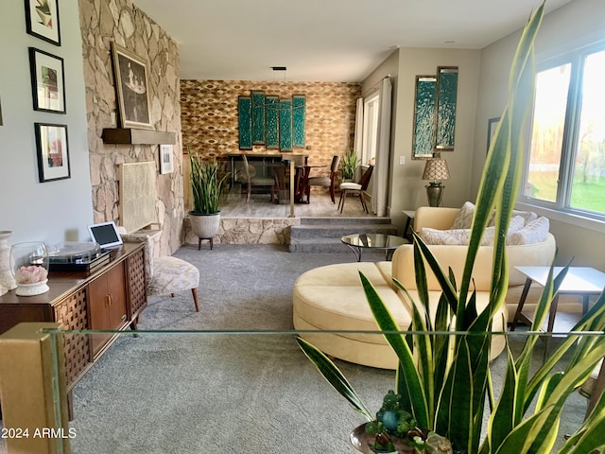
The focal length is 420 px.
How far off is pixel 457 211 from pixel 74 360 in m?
4.06

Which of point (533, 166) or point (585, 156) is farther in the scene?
point (533, 166)

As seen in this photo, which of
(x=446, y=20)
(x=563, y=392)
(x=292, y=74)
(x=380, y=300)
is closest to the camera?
(x=563, y=392)

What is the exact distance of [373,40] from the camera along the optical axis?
17.7 ft

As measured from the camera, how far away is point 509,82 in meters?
0.70

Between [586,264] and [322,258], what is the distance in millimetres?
2859

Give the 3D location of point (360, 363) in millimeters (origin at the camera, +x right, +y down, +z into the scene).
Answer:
(340, 799, 2467)

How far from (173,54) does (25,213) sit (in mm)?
3899

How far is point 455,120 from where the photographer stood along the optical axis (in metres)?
5.84

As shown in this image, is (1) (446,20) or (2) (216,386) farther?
(1) (446,20)

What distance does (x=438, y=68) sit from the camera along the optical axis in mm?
5711

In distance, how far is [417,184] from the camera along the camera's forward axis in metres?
6.00

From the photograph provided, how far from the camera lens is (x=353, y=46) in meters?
5.80

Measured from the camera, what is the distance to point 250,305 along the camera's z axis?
3.72 m

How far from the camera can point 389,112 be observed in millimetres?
6020

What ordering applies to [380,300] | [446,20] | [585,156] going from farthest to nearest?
[446,20]
[585,156]
[380,300]

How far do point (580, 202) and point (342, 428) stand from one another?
10.5 feet

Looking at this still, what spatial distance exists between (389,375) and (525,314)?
131cm

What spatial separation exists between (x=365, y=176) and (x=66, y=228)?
4835mm

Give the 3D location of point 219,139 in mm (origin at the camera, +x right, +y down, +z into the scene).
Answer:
(-1845, -1950, 9406)

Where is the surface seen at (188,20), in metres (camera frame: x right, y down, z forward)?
(-1.25, -2.27, 4.63)

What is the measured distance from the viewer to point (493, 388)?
1.09 meters

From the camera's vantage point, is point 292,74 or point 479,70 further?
point 292,74
